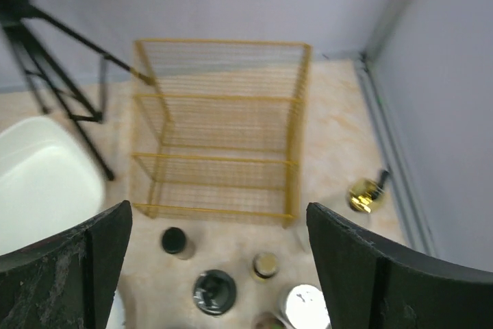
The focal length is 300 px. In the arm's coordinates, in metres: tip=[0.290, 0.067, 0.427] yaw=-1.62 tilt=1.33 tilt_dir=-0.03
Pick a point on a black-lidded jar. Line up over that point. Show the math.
Black-lidded jar: at (178, 246)
Going straight down, the gripper lands at: (240, 283)
Error right in the picture ≈ -0.089 m
Error up in the picture ≈ 0.044 m
Picture right, in the arm's axes = (cos(yaw), sin(yaw)) = (cos(-1.62), sin(-1.62)) = (-0.049, -0.999)
Picture up, in the arm's axes = (-sin(yaw), cos(yaw)) = (0.999, -0.049)
Move = error right × picture right + error up × picture up = -0.089 × (-0.049, -0.999) + 0.044 × (0.999, -0.049) = (0.048, 0.087) m
Goal = tip + move = (0.290, 0.067) + (0.048, 0.087) = (0.338, 0.154) m
Distance to move = √(0.048² + 0.087²) = 0.099 m
Lined up already (within 0.02 m)? 0.099 ≥ 0.02, so no
